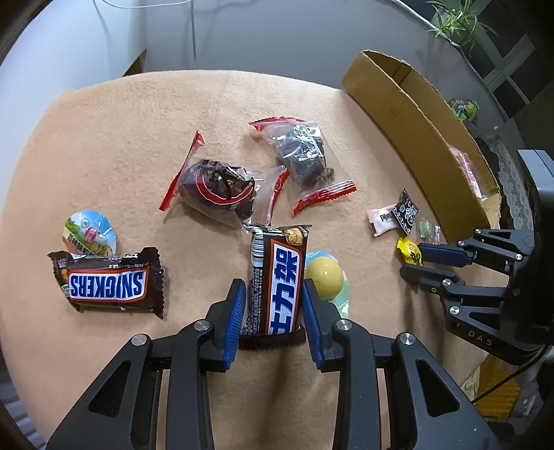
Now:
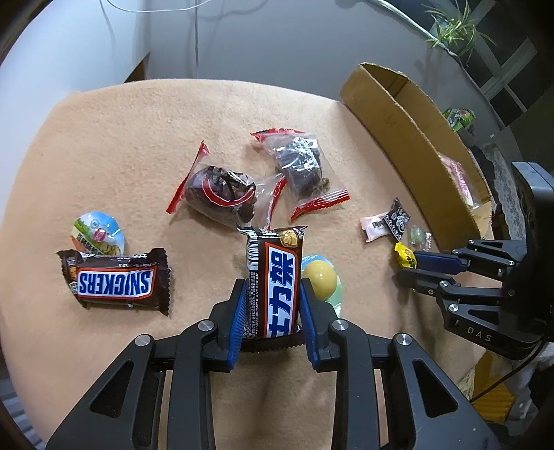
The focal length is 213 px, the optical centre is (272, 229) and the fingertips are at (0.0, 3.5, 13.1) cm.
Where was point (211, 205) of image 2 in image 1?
[205, 202]
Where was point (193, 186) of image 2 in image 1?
[186, 182]
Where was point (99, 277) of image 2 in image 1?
[89, 279]
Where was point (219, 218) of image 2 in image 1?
[215, 216]
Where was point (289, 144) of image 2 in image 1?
[290, 132]
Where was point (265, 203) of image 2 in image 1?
[265, 198]
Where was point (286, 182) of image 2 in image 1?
[288, 175]
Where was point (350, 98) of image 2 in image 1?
[352, 86]
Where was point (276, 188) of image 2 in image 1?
[277, 182]
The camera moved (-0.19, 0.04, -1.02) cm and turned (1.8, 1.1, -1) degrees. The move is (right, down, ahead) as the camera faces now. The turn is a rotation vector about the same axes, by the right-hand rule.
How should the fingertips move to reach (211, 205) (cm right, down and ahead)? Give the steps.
Match in image 1: (205, 202)
Lens distortion: small
Corrected for the turn = (205, 202) rotated by (-1.8, -1.1, 1) degrees = (201, 207)
Parallax in x = 201 - 211 = -10 px
Pixels from centre = 201 - 272 = -71 px
Depth = (focal length * move right - pixels from centre * move ahead) / parallax = (213 * (-0.19) - (-71) * (-1.02)) / (-10) = (-40.47 - 72.42) / (-10) = -112.89 / (-10) = 11.3 cm
Right of the camera: about -3.4 cm
Down from the camera: about -1.4 cm
From the fingertips = (right, down, depth) - fingertips = (-3.4, -1.4, 11.3) - (0.0, 3.5, 13.1) = (-3.4, -4.9, -1.8) cm
If I closed now, would that point be between the fingertips? no
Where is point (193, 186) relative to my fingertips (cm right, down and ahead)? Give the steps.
Match in image 1: (186, 182)
Lens distortion: too large to triangulate
Depth: about 11.8 cm
Right of the camera: about -4.7 cm
Down from the camera: about -2.6 cm
From the fingertips = (right, down, depth) - fingertips = (-4.7, -2.6, 11.8) - (0.0, 3.5, 13.1) = (-4.7, -6.1, -1.3) cm
If I closed now, would that point be between the fingertips? no
